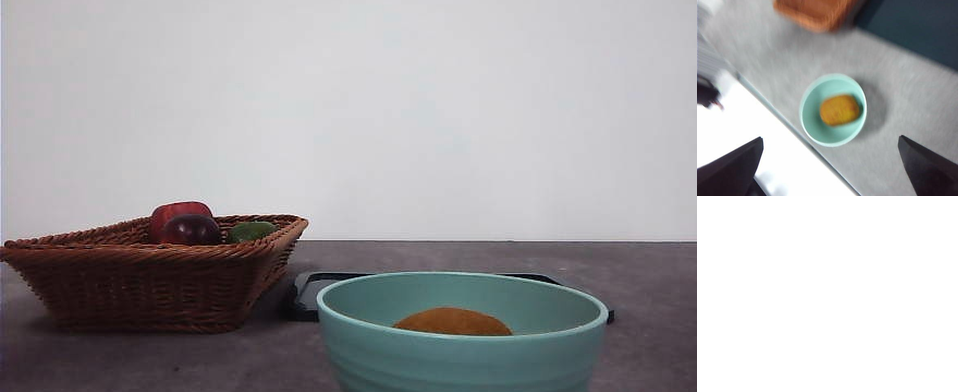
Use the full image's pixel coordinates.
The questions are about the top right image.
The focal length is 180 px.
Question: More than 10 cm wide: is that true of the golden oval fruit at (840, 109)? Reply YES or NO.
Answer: NO.

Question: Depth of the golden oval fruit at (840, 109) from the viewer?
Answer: I'd say 30.6 cm.

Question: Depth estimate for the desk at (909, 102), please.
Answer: The depth is 30.9 cm.

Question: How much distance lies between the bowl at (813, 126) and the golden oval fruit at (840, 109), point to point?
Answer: It comes to 6.1 cm.

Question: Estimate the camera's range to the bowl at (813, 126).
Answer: Around 32.8 cm.

